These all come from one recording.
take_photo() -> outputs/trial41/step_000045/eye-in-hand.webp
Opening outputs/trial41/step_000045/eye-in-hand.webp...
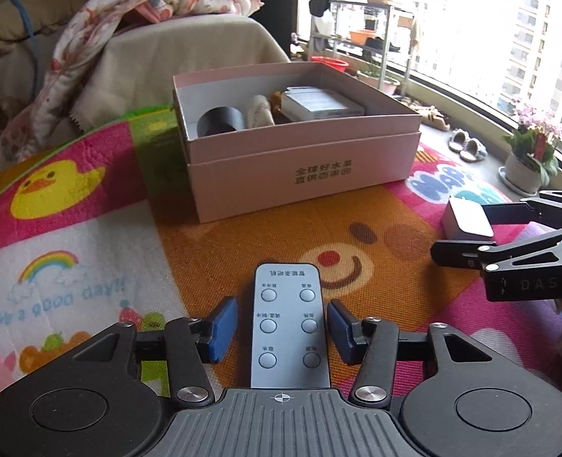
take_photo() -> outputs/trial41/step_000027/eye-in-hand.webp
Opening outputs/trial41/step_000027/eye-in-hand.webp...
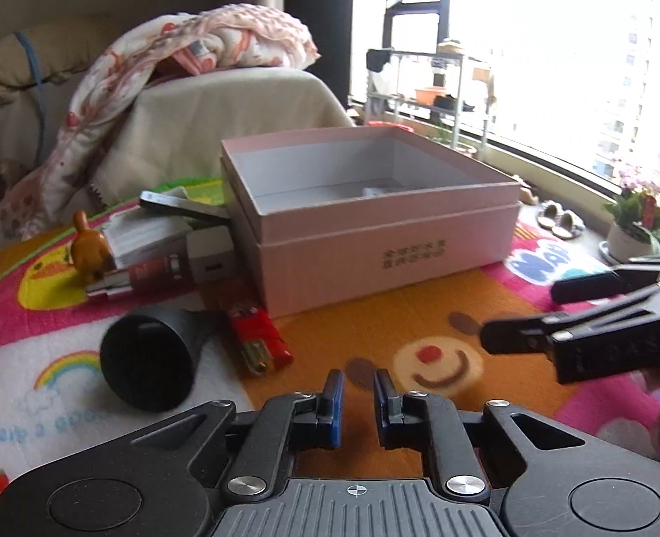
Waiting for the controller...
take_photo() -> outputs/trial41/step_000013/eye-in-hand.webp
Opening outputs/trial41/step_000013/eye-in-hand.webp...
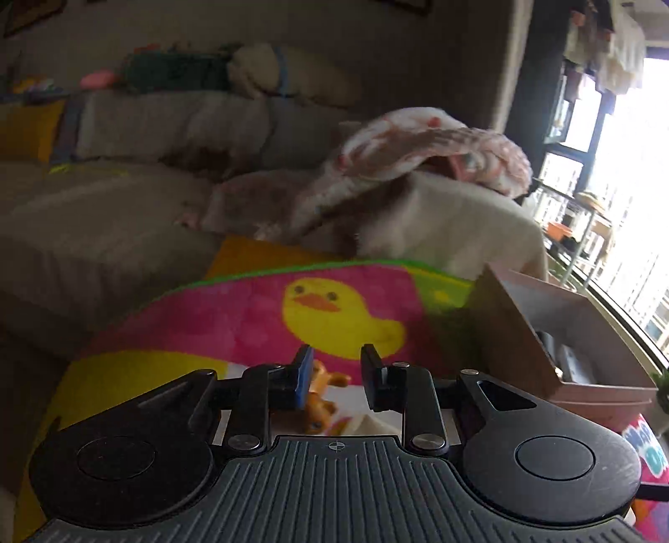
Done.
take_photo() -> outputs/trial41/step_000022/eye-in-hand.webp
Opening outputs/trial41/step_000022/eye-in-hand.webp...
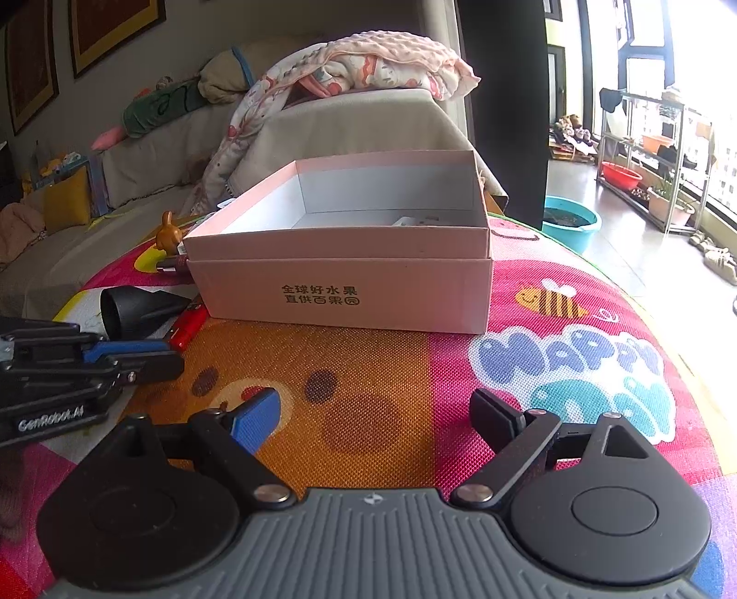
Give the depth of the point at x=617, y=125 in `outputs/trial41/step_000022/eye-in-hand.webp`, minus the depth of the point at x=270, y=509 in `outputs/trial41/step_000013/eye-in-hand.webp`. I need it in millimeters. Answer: 1655 mm.
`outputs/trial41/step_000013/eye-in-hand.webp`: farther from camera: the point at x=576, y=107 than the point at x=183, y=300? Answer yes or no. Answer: Yes.
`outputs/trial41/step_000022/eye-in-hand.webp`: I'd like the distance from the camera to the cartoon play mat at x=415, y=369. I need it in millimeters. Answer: 184 mm.
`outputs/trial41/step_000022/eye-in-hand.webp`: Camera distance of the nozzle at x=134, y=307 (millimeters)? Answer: 213 mm.
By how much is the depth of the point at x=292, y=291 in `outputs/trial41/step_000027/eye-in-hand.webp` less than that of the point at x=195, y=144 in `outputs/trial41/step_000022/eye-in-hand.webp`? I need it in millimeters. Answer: 787 mm.
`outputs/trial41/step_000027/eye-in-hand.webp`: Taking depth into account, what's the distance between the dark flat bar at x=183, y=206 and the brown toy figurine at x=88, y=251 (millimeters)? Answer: 97 mm.
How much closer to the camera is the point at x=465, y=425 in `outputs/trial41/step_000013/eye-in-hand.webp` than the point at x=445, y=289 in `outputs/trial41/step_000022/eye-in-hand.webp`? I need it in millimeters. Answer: 112 mm.
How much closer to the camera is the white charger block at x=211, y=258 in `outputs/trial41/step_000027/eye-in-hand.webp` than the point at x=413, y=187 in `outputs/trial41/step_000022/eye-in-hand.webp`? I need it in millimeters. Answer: 92 mm.
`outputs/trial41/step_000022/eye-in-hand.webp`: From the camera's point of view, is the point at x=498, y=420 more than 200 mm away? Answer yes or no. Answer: No.
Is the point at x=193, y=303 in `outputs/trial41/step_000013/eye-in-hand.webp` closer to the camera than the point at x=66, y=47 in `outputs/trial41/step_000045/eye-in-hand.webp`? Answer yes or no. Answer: Yes.
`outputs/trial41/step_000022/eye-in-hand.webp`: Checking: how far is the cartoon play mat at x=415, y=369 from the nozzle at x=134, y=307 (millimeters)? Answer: 207 mm.
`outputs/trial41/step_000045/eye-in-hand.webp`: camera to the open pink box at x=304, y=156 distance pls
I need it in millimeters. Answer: 212 mm.
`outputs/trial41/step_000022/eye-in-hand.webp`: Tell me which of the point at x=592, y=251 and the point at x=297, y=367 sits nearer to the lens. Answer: The point at x=297, y=367.
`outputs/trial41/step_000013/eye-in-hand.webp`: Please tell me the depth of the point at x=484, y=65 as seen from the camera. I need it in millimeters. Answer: 636 mm.
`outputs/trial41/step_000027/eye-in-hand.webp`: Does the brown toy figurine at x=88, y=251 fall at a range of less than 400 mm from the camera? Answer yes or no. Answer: Yes.
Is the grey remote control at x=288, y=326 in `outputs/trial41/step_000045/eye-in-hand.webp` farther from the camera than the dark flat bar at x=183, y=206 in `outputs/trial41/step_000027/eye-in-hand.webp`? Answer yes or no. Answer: No.
